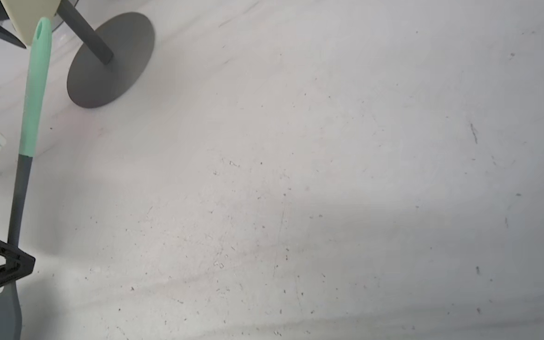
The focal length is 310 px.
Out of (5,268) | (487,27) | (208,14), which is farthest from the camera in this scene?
(208,14)

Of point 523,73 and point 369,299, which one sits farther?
point 523,73

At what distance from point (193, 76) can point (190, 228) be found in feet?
0.528

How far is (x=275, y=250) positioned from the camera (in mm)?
240

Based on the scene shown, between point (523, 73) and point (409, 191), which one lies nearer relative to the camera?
point (409, 191)

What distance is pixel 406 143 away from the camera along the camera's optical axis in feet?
0.843

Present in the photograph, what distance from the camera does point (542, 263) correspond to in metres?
0.210

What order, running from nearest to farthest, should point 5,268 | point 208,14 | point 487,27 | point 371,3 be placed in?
point 5,268, point 487,27, point 371,3, point 208,14

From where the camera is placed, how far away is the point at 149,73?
1.180ft

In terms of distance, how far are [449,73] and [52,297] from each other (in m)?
0.386

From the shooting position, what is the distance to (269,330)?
21.6 centimetres

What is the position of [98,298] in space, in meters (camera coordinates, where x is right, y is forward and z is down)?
(-0.159, 0.250, 0.111)

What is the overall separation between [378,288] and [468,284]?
0.046 m

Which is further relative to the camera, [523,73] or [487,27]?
[487,27]

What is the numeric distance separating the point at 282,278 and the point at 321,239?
1.51 inches

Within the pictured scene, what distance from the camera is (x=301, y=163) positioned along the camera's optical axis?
0.878ft

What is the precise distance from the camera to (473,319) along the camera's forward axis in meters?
0.202

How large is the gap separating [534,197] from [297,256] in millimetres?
138

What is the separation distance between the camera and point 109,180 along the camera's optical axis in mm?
307

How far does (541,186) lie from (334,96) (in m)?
0.138

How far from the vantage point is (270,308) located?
0.222 meters

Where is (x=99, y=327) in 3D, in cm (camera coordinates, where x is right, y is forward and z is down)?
(-15.2, 23.8, 13.1)

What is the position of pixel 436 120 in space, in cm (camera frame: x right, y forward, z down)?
(11.0, 26.0, -3.0)
